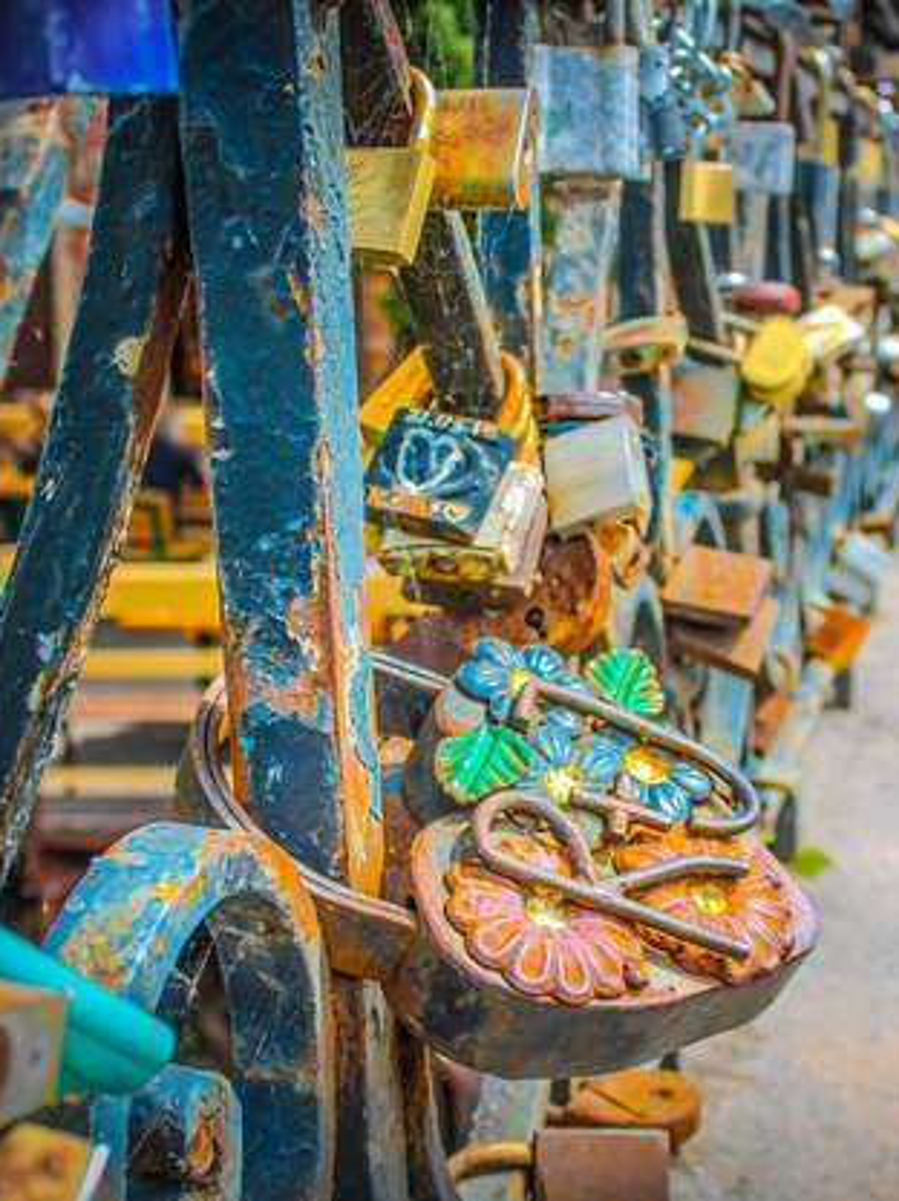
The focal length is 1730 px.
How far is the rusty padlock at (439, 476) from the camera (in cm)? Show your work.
Edges: (369, 460), (498, 488)
Physical span ≈ 4.6 cm
Apparent span = √((498 - 369)² + (488 - 460)²) = 132 px
Distance = focal length · physical span / apparent span = 1730 · 4.6 / 132 = 60.3 cm
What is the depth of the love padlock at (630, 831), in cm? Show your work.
Edges: (605, 655), (605, 1073)
Physical span ≈ 12.1 cm
Apparent span = 1073 - 655 = 418 px
Distance = focal length · physical span / apparent span = 1730 · 12.1 / 418 = 50.1 cm
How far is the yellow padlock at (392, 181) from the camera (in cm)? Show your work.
Edges: (408, 65), (406, 266)
Physical span ≈ 5.9 cm
Apparent span = √((408 - 406)² + (266 - 65)²) = 201 px
Distance = focal length · physical span / apparent span = 1730 · 5.9 / 201 = 50.8 cm
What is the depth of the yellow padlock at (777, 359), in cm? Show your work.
Edges: (777, 314), (777, 405)
Physical span ≈ 5.7 cm
Apparent span = 405 - 314 = 91 px
Distance = focal length · physical span / apparent span = 1730 · 5.7 / 91 = 108.4 cm
